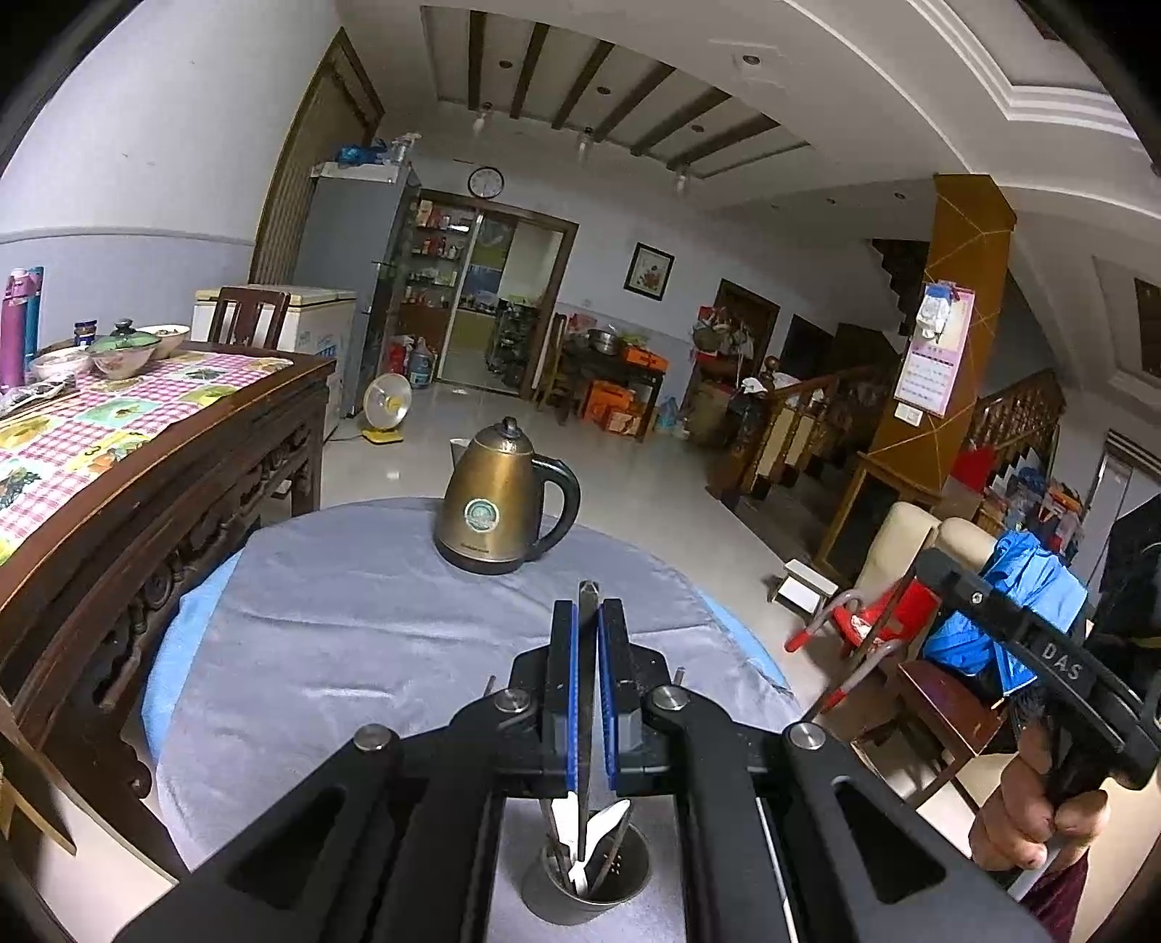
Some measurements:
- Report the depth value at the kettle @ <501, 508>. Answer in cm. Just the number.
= 66.0
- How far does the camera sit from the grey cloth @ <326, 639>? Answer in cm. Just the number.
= 45.6
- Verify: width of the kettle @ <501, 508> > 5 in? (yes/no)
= Yes
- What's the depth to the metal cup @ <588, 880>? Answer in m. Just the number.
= 0.246
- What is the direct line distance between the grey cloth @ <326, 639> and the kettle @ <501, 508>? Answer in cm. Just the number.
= 31.8
